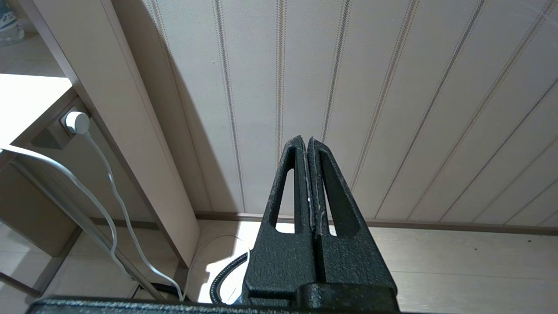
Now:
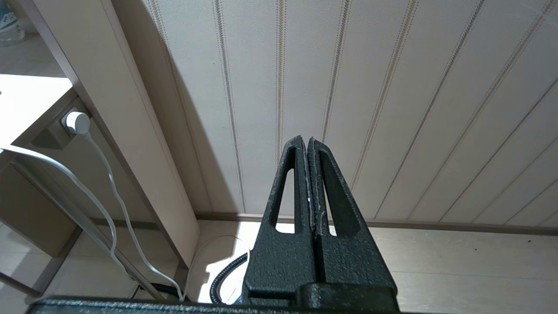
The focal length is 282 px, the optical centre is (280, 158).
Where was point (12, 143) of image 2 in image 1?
[11, 143]
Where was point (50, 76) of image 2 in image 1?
[50, 76]
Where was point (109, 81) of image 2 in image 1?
[109, 81]
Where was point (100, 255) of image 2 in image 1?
[100, 255]
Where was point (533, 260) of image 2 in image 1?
[533, 259]
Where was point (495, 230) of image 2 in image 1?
[495, 230]
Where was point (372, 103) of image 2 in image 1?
[373, 102]
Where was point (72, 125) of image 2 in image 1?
[72, 125]
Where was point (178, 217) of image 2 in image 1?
[178, 217]
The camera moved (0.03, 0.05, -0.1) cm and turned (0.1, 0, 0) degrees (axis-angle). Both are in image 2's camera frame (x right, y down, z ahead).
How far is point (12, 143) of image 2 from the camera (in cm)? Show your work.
Match in image 1: (11, 143)
Lens distortion: small
With the camera's turn undone = (11, 143) rotated by (-0.1, 0, 0) degrees = (11, 143)
Shift in x = 11 − 12 = -1 px, too small to triangulate
Estimated depth ≈ 32.8 cm
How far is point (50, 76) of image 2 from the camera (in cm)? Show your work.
Match in image 1: (50, 76)
Lens distortion: small
With the camera's turn undone = (50, 76) rotated by (-0.1, 0, 0) degrees = (50, 77)
Shift in y = 77 − 76 = 1 px, too small to triangulate
Estimated depth ≈ 41.6 cm
